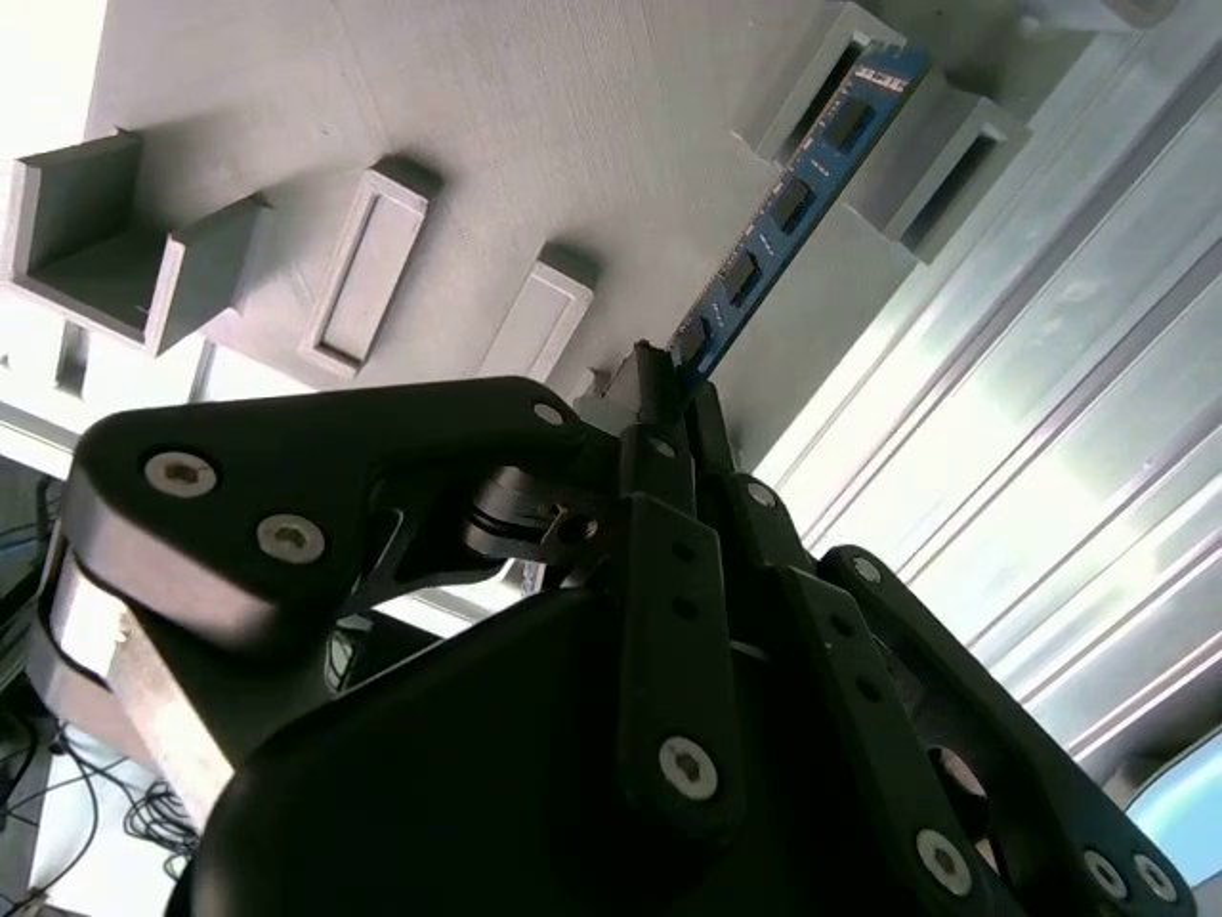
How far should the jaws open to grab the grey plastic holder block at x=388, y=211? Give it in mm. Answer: 17 mm
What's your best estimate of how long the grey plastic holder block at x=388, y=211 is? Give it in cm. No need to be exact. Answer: 6 cm
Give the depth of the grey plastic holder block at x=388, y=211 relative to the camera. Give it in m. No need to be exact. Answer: 0.19 m
